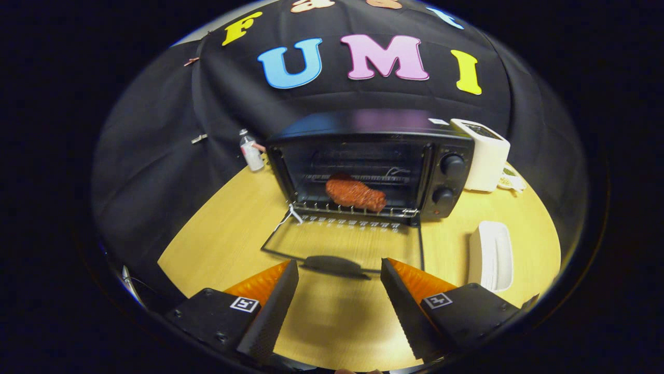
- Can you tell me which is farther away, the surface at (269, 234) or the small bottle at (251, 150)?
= small bottle at (251, 150)
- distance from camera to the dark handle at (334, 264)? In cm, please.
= 22.1
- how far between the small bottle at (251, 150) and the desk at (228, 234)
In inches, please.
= 13.3
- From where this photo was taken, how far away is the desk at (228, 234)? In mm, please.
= 347
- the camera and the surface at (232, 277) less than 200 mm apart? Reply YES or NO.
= NO
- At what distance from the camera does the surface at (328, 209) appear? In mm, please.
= 298
